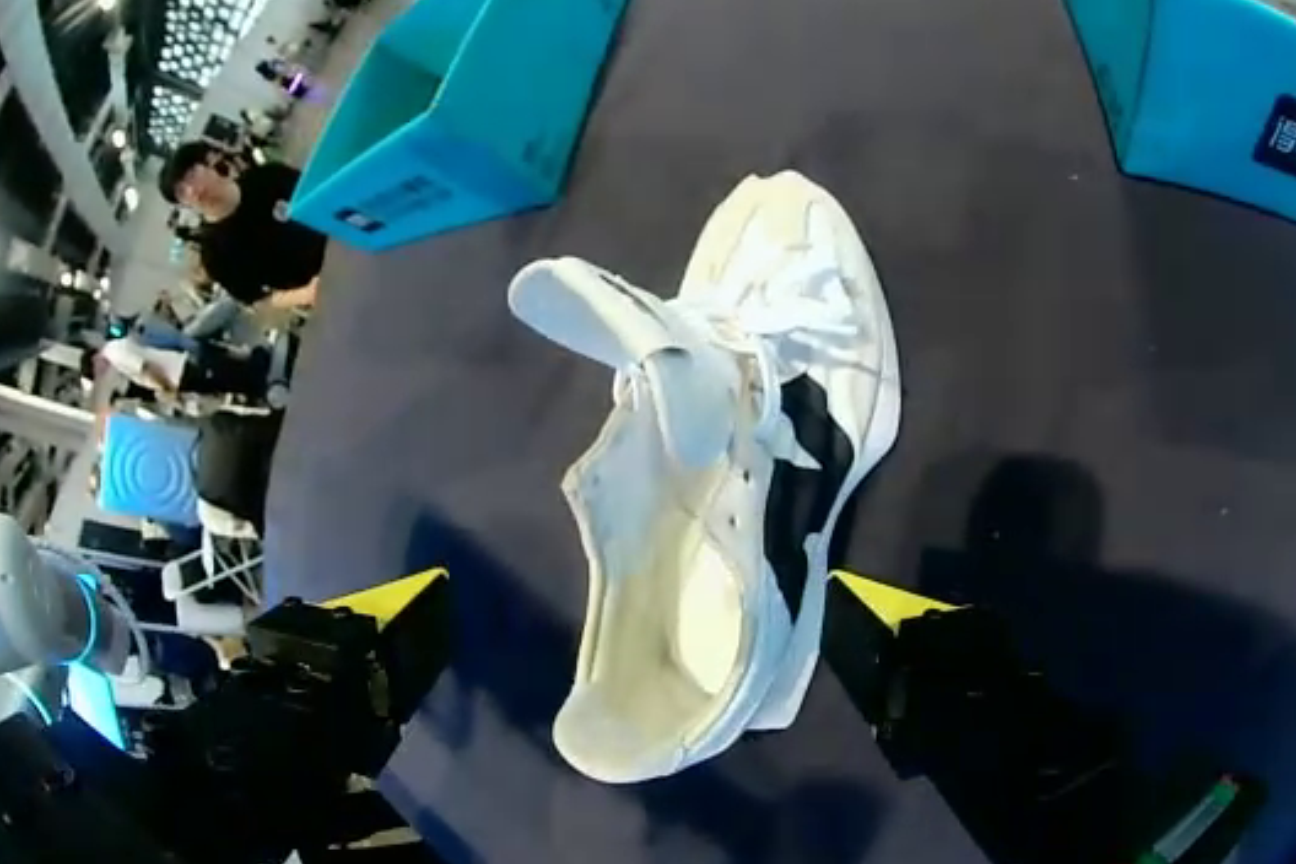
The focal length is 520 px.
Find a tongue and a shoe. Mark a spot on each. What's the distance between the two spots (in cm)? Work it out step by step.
Tongue: at (619, 327), depth ≈ 12.1 cm
Shoe: at (757, 389), depth ≈ 17.1 cm
Difference in the image plane ≈ 4.6 cm
Depth difference = 17.1 − 12.1 = 5.0 cm
Distance = √(difference in the image plane² + depth difference²) = √(4.6² + 5.0²) = 6.8 cm
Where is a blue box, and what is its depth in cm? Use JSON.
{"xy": [455, 121], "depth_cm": 31.1}
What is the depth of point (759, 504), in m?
0.167
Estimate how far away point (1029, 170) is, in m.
0.204
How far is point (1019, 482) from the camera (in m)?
0.188
